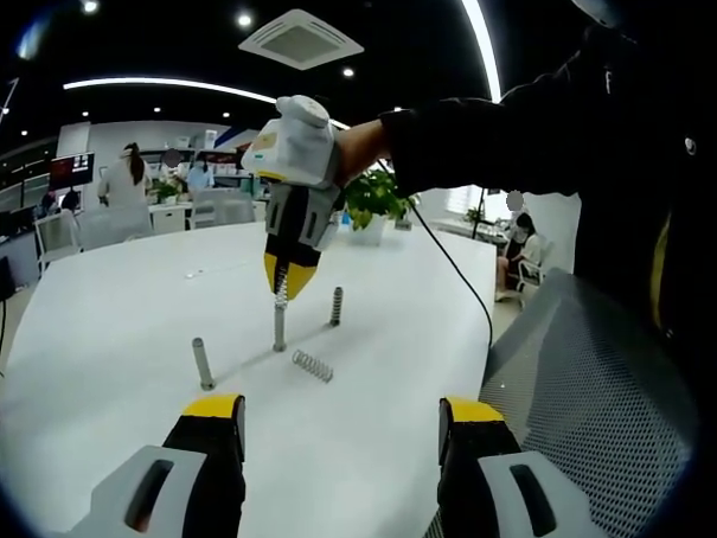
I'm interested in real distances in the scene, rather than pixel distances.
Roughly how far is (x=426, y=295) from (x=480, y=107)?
16.05 inches

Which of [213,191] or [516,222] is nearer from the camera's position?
[213,191]

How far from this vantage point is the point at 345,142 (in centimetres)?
23.7

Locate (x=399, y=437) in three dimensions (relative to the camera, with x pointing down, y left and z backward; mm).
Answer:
(153, -40, -189)

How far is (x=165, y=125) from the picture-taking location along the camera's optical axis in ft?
11.437

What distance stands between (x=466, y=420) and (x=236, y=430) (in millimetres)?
92

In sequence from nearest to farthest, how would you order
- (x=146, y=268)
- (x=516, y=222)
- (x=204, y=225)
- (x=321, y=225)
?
1. (x=321, y=225)
2. (x=146, y=268)
3. (x=204, y=225)
4. (x=516, y=222)

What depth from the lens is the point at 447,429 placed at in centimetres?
8.0

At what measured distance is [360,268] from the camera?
26.80 inches

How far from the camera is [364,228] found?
97.0 centimetres

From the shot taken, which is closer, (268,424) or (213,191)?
(268,424)

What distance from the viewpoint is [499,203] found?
3.522m

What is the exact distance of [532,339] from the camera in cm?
26.7

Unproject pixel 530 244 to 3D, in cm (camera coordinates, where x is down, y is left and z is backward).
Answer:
(-34.7, -224.4, -270.5)

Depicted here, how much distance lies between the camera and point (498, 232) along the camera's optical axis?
10.709 ft

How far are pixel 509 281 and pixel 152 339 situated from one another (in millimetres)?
3627

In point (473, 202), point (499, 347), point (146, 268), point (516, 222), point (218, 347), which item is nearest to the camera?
point (218, 347)

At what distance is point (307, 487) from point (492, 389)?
0.818ft

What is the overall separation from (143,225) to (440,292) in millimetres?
1455

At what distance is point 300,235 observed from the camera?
268mm

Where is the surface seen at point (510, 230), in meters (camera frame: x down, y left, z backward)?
(-0.574, -2.167, -3.083)

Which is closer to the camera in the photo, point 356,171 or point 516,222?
point 356,171

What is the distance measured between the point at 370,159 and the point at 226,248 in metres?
0.644
